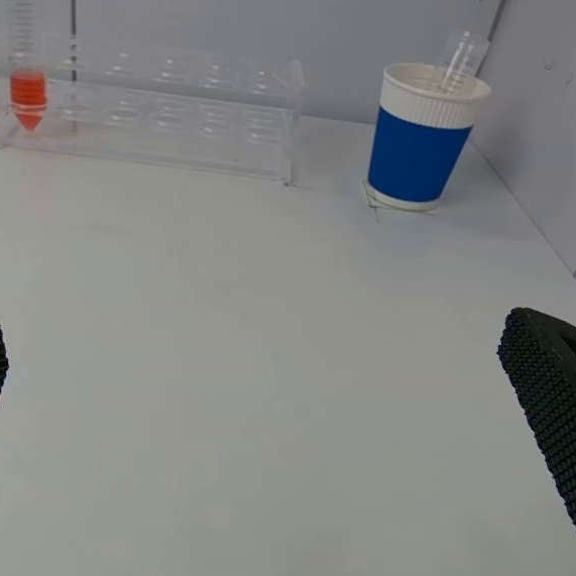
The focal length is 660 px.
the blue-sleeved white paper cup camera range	45 centimeters
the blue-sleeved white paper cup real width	6 centimeters
